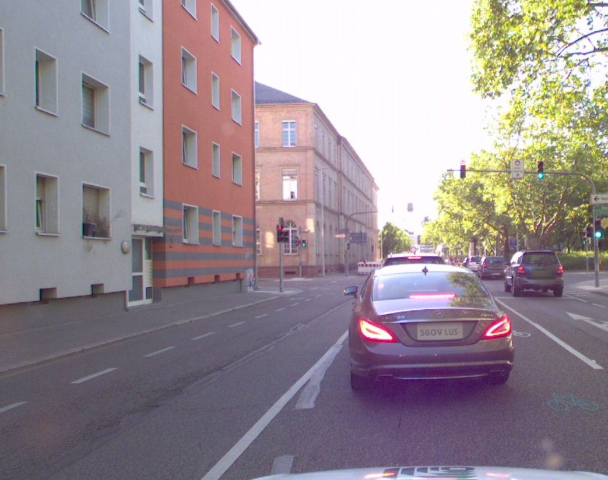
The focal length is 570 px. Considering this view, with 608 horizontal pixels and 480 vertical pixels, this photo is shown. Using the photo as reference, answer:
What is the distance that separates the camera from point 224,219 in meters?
24.9

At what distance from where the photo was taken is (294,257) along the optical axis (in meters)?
45.7

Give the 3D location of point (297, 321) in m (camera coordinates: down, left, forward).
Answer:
(2.04, 0.05, 14.60)

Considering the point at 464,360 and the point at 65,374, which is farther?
the point at 65,374

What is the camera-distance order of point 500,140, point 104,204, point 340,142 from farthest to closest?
point 340,142, point 500,140, point 104,204

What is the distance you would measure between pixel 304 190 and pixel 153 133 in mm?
26918

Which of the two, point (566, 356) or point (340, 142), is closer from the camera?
point (566, 356)

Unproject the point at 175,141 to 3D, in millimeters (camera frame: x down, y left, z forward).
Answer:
(-3282, 4090, 20584)

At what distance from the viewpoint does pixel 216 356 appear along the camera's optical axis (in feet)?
32.3

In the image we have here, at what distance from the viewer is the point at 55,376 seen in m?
8.91

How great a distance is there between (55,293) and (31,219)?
1.80 metres

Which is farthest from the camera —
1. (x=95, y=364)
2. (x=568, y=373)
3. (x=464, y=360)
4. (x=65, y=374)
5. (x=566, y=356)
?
(x=95, y=364)

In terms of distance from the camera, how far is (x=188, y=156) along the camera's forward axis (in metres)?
22.3

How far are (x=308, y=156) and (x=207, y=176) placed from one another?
23165 millimetres

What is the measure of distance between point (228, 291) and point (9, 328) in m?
12.7

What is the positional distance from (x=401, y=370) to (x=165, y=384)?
3462 millimetres

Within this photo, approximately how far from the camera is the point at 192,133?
22287 mm

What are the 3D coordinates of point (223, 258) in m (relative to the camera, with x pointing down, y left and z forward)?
(0.78, 3.06, 24.62)

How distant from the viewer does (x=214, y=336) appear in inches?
480

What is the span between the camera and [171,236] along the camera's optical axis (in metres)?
20.2

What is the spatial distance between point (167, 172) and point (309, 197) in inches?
1029

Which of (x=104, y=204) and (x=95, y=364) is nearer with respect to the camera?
(x=95, y=364)

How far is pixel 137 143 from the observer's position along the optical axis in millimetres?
18325
